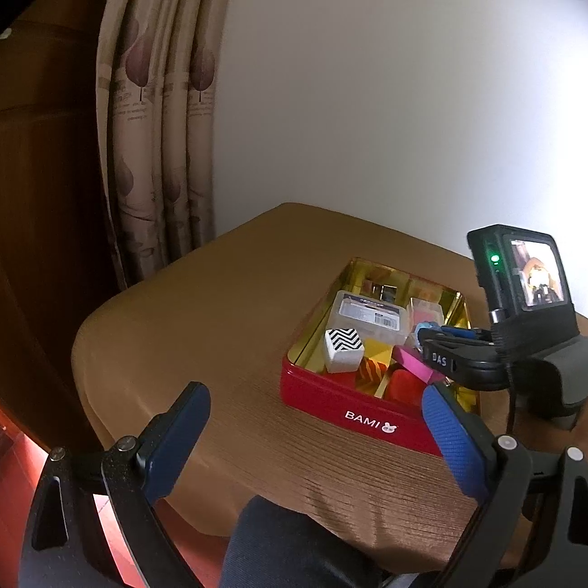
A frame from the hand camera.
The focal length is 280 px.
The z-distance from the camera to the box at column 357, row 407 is 21.7 cm.
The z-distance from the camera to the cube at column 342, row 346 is 25.5 cm.
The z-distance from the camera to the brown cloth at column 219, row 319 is 32.9 cm.
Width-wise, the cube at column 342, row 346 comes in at 3.8 cm.
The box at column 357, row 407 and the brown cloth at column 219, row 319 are 20.2 cm apart.
